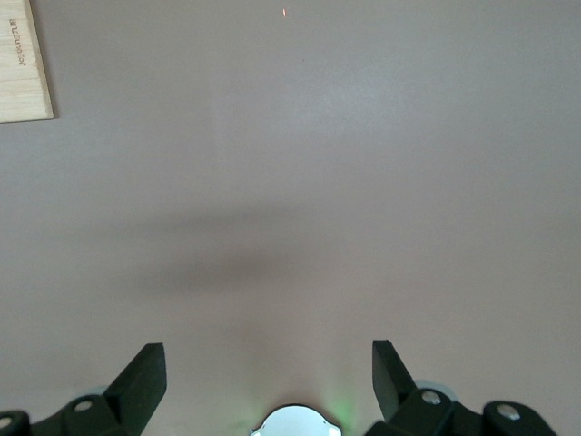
Operator: In this picture, how far from the camera is the spot at x=158, y=329?
Robot: about 69.2 centimeters
Operator: From the cutting board located at x=23, y=64, how far is the spot at x=439, y=134?
Robot: about 72.3 centimeters
Operator: Let me know whether the cutting board located at x=23, y=64 is farther from the camera than 31 centimeters.
Robot: yes
Operator: Depth estimate for the spot at x=439, y=134, please.
Robot: about 60.7 centimeters
Operator: Estimate depth: the spot at x=329, y=115.
Robot: about 60.5 centimeters
Operator: How far is the spot at x=74, y=54 from me, looking through this camera?
Robot: about 59.4 centimeters
